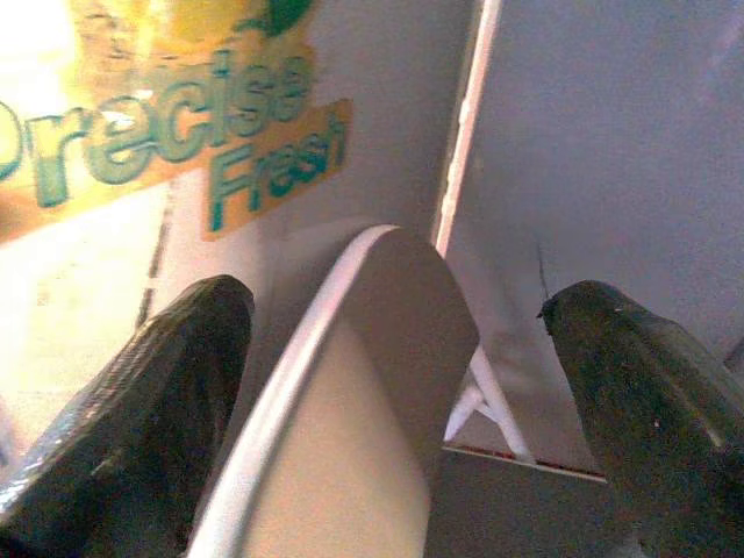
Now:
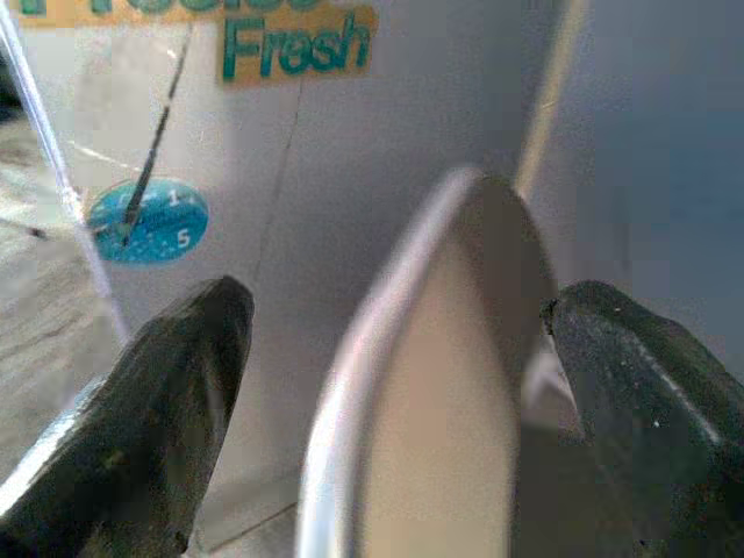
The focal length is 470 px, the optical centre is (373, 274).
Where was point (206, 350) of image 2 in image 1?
on the gripper
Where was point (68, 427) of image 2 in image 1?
on the gripper
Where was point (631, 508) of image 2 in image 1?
on the gripper
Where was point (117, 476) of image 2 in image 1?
on the gripper
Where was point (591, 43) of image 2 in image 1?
[493, 84]
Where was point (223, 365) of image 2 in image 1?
on the gripper
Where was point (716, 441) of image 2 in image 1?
on the gripper
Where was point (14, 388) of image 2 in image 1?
out of view
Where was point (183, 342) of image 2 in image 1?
on the gripper
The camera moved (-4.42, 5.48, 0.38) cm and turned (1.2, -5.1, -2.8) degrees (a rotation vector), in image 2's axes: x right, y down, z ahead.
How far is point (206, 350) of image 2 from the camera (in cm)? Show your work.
Same point in image 1: it moves with the camera, so can't triangulate
Estimated depth ≈ 7.4 cm
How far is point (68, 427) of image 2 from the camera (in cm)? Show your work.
Same point in image 1: it moves with the camera, so can't triangulate
Estimated depth ≈ 6.1 cm
